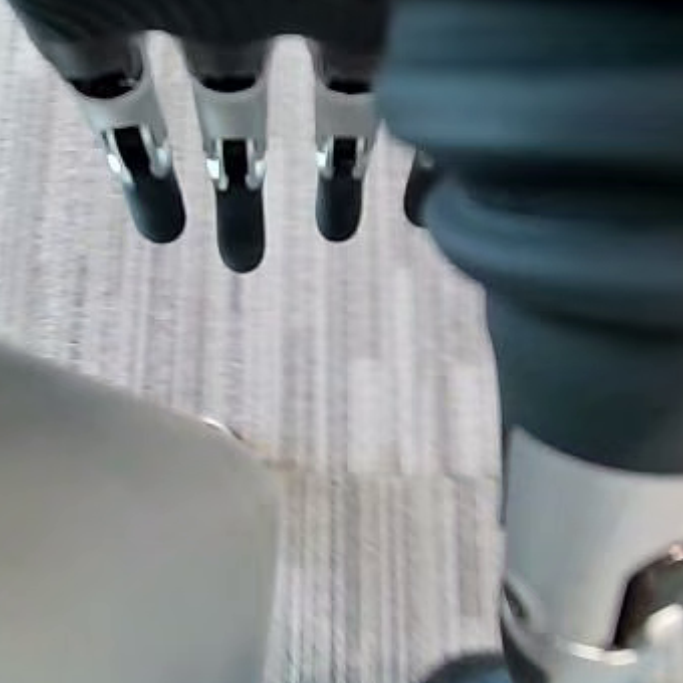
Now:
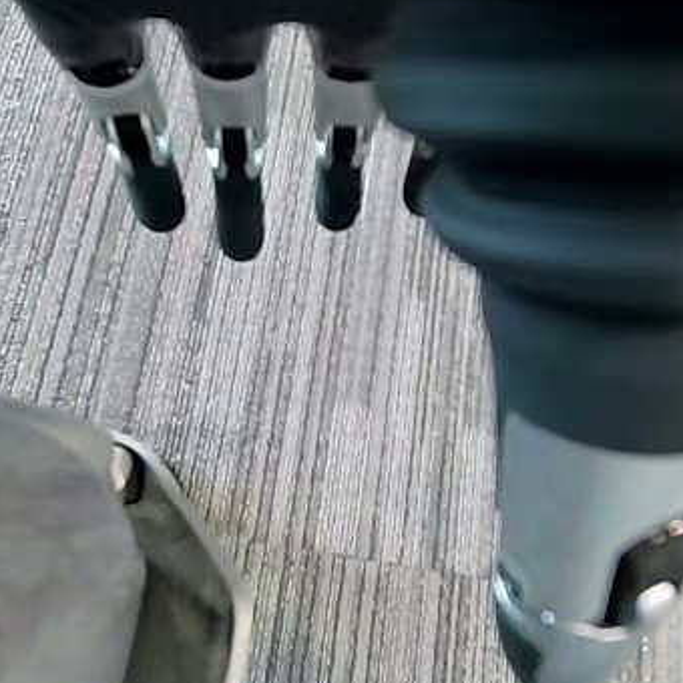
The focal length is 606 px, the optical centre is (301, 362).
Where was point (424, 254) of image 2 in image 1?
[408, 230]
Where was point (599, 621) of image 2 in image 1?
on the gripper
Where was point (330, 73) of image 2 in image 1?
on the gripper
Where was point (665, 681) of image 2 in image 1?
hidden
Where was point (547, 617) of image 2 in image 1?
on the gripper
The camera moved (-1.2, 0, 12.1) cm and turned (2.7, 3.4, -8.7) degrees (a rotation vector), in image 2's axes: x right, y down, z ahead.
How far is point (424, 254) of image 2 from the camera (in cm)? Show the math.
Same point in image 1: (408, 230)
Lens distortion: small
Without the rotation = (408, 230) rotated by (-2.7, -3.4, 8.7) degrees = (387, 275)
Shift in x = 387 - 424 = -37 px
Pixels from centre = 387 - 301 = 86 px
Depth = (focal length * move right - pixels from centre * move ahead) / shift = (606 * (-1.2) - 86 * 12.1) / (-37) = (-727.2 - 1040.6) / (-37) = -1767.8 / (-37) = 47.8 cm
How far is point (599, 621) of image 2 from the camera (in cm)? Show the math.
Same point in image 1: it moves with the camera, so can't triangulate
Depth by eye ~ 6.8 cm
